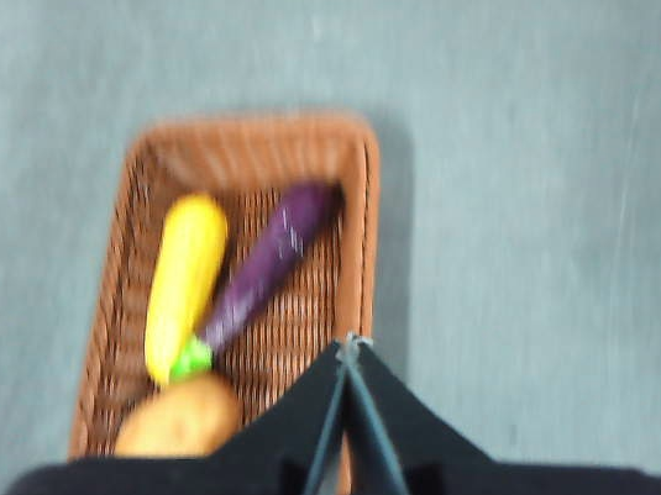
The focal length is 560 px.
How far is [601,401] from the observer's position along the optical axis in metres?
0.375

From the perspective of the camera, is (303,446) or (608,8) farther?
(608,8)

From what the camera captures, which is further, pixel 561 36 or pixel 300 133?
pixel 561 36

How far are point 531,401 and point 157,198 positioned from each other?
312 millimetres

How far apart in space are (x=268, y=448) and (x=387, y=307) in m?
0.344

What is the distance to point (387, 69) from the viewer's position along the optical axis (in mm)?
487

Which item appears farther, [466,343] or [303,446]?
[466,343]

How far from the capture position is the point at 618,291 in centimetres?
39.5

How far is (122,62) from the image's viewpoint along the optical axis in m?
0.540

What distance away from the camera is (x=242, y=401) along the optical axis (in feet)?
1.337

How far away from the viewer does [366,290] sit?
364 millimetres

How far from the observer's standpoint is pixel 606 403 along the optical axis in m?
0.374

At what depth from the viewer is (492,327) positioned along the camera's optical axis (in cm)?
40.4

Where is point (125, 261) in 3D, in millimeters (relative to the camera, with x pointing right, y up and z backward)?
(-147, -10, -408)

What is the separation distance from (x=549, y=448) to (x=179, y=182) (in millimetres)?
336

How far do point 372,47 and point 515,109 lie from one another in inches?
5.47

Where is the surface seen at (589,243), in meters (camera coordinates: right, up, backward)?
(0.193, 0.003, -0.409)

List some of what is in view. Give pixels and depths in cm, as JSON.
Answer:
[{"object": "potato", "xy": [181, 420], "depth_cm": 35.1}, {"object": "purple eggplant", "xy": [272, 262], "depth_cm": 38.9}, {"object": "basket", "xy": [356, 198], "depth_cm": 39.3}]
